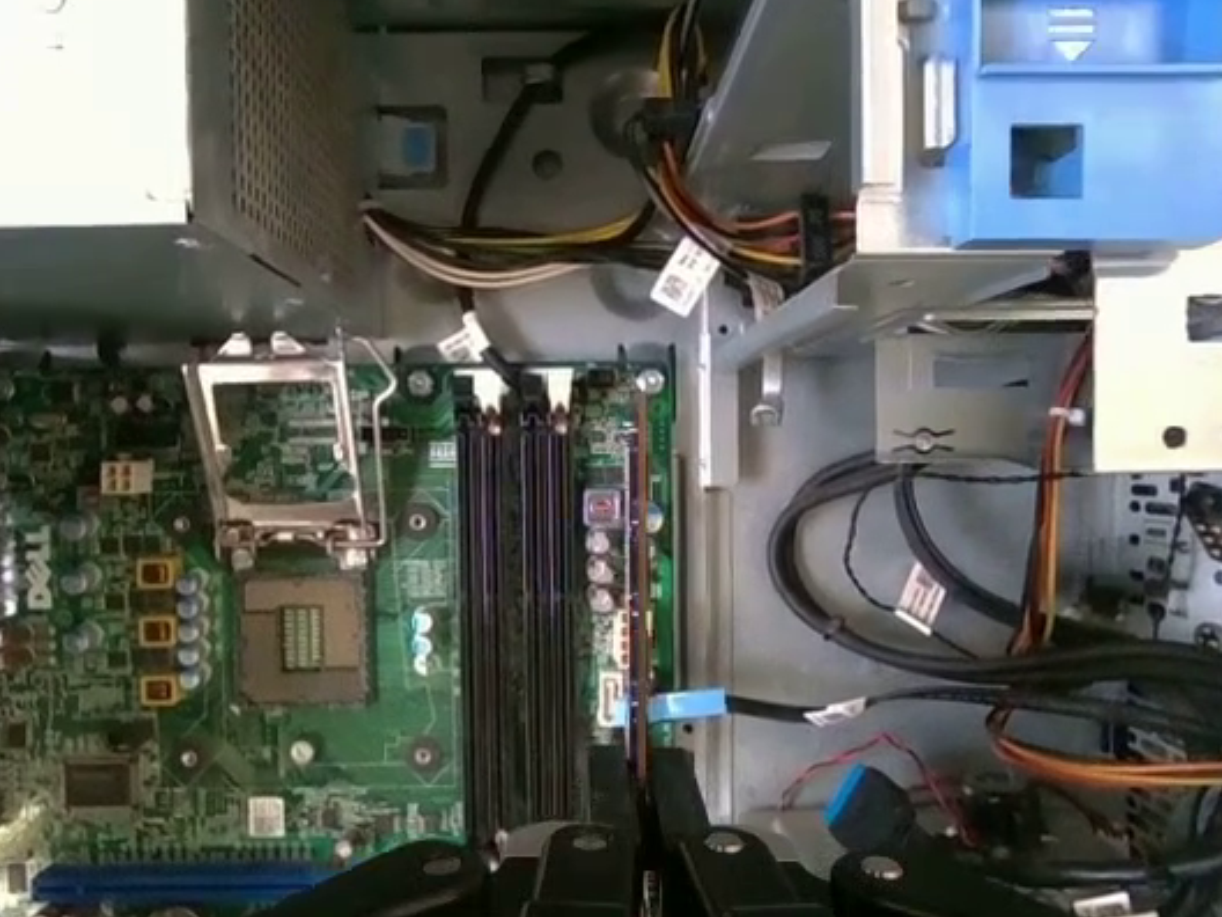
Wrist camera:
**Question:** Is the width of the open CPU socket at (308, 635) above 10 cm? Reply YES or NO.
**Answer:** NO

**Question:** Depth estimate for the power supply at (45, 91), please. Measure in cm.
**Answer:** 14.3

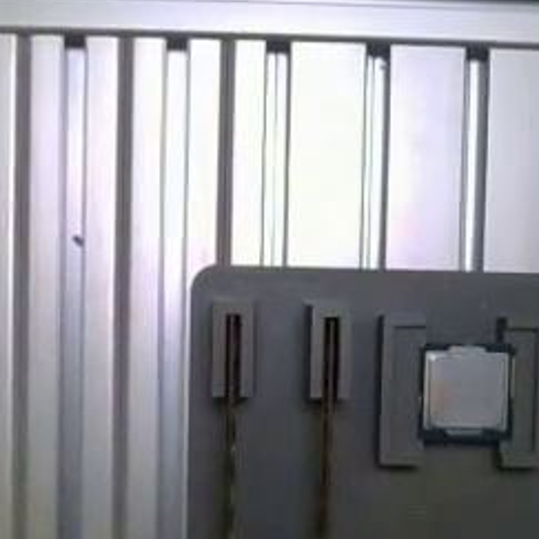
**Question:** Is the width of the square silver processor chip at (464, 391) above 5 cm? Reply YES or NO.
**Answer:** NO

**Question:** Depth estimate for the square silver processor chip at (464, 391), please. Measure in cm.
**Answer:** 33.2

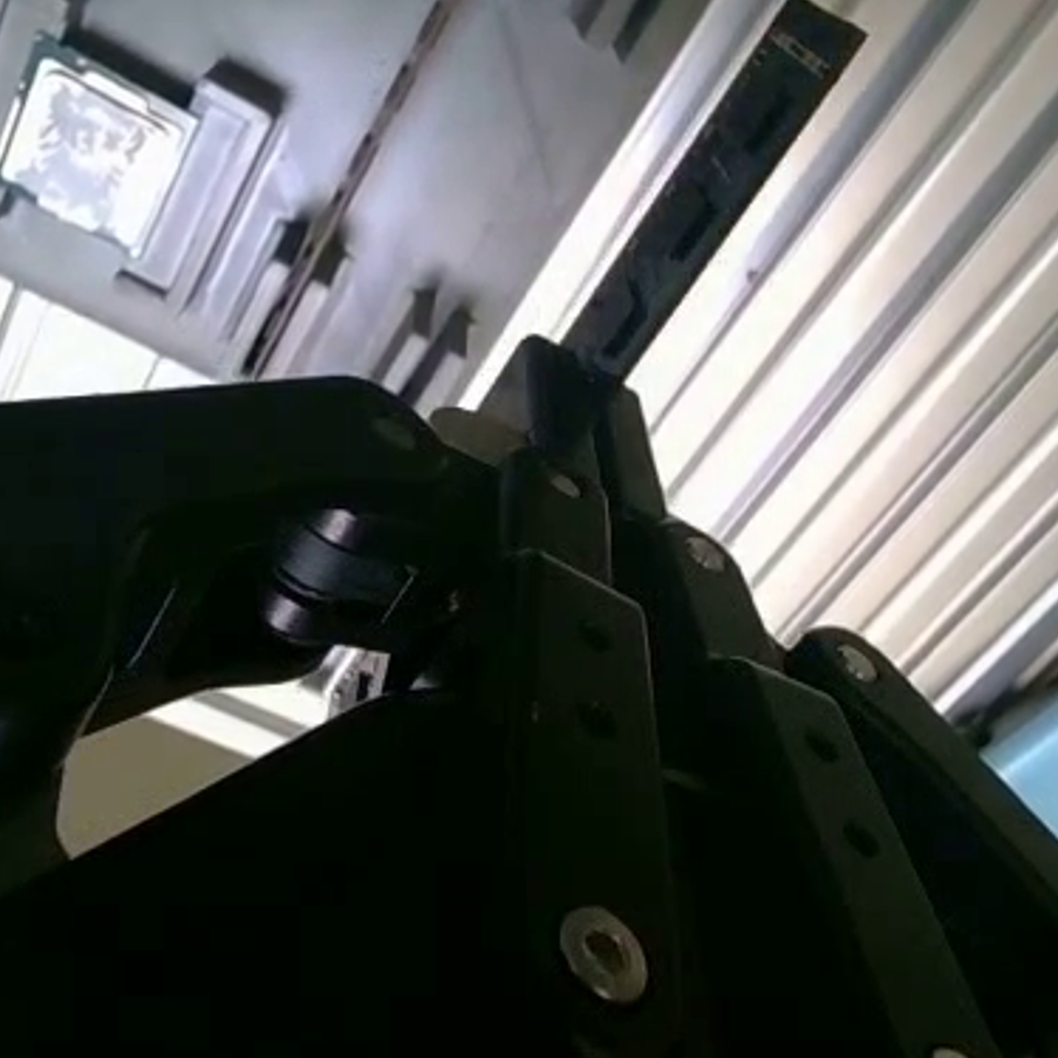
**Question:** Depth estimate for the ram at (711, 199), please. Measure in cm.
**Answer:** 13.8

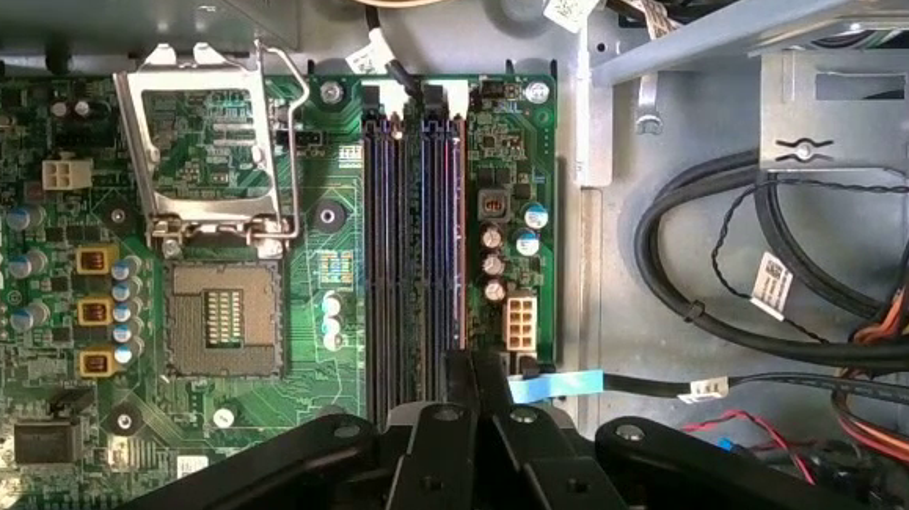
**Question:** Depth estimate for the motherboard at (68, 265), please. Measure in cm.
**Answer:** 22.0

